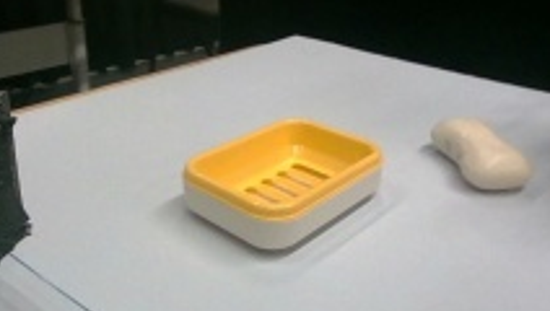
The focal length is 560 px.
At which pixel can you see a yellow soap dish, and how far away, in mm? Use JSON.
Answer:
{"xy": [284, 180], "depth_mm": 420}

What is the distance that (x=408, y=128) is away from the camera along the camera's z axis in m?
0.54

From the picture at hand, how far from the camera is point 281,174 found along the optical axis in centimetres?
42.5

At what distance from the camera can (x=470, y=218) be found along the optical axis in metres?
0.40

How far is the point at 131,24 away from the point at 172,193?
6.119 ft

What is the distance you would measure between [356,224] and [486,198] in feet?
0.35

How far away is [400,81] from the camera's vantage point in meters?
0.66

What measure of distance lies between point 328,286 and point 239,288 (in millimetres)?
50

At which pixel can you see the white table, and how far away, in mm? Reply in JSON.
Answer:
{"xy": [418, 304], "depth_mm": 318}

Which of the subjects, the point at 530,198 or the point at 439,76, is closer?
the point at 530,198

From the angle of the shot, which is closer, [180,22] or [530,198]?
[530,198]

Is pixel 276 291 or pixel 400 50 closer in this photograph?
pixel 276 291

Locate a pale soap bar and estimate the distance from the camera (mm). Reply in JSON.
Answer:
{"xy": [481, 156], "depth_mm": 427}

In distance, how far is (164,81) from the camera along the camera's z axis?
0.64 meters

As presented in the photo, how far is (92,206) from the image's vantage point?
15.49 inches

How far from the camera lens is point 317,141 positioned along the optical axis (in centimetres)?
44.5

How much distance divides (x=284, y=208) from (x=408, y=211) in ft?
0.37

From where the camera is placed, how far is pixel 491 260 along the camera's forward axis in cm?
35.8

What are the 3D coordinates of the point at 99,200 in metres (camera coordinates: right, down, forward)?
(-0.126, 0.032, 0.401)

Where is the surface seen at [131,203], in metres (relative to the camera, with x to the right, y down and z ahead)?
(-0.103, 0.034, 0.400)
